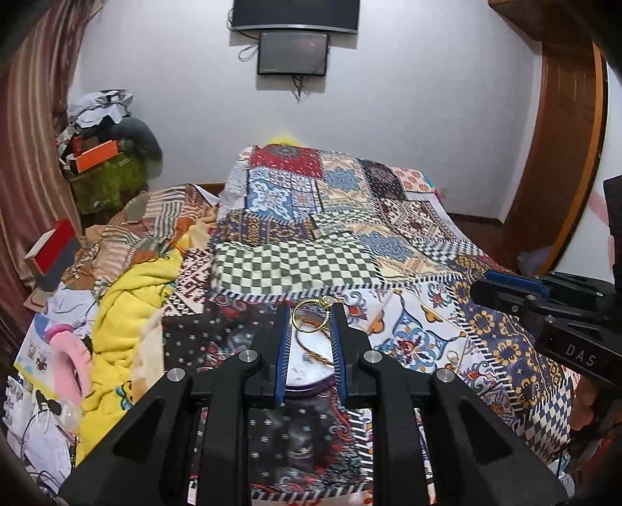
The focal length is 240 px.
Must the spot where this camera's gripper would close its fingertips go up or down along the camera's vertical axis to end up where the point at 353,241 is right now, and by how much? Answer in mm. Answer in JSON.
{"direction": "up", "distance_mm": 51}

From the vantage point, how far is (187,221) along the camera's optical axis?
0.84 m

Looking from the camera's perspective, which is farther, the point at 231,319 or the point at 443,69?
the point at 443,69

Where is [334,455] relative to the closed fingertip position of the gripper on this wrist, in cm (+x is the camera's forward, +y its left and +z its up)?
(3.2, -2.1, -15.7)

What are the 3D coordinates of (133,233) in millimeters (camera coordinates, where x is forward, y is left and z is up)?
(703, 663, 65)

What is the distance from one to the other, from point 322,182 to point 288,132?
2.813 ft

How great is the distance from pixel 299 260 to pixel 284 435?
257 mm

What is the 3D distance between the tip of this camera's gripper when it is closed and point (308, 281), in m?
0.21

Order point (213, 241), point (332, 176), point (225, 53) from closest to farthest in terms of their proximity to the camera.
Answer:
point (213, 241) → point (332, 176) → point (225, 53)

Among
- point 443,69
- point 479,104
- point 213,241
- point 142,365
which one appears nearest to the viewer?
point 142,365

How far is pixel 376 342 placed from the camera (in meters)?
0.28

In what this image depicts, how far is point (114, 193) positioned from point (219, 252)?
1.25 metres

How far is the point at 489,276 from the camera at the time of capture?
0.477 ft

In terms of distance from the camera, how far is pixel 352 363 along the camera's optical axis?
0.08 meters

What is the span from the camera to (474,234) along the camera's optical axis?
5.664ft

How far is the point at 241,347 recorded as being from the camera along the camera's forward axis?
10.32 inches

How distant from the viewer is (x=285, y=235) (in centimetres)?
55.1

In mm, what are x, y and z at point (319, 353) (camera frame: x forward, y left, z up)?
(246, -8, -113)

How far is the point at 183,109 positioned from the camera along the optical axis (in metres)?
1.19

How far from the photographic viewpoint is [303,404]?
21.3 cm

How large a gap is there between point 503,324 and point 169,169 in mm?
1881

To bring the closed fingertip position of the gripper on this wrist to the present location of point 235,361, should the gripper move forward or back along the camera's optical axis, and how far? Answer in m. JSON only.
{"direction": "back", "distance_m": 0.054}

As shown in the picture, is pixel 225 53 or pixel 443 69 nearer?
pixel 225 53

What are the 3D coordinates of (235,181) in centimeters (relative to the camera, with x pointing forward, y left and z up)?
(66.0, 22.6, 20.3)

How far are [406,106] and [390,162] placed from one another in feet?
1.41

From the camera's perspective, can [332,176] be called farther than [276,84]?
No

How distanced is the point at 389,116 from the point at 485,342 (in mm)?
1507
